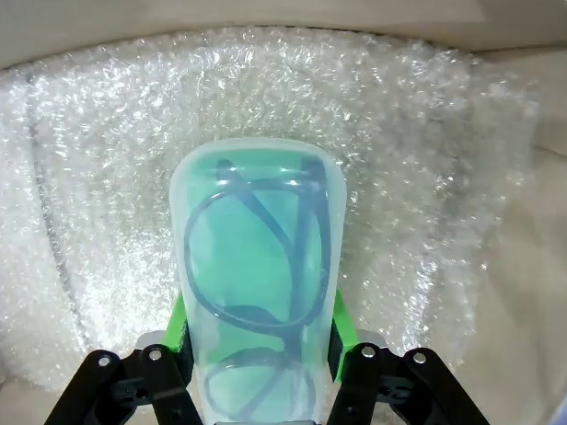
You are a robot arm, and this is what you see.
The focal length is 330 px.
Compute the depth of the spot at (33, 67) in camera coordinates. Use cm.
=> 11.2
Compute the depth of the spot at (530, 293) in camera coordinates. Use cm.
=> 9.3
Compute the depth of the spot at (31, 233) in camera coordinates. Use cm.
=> 14.9
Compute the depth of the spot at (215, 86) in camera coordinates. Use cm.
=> 12.0
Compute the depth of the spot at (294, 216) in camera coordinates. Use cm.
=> 10.6
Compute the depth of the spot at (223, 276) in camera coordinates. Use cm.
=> 10.9
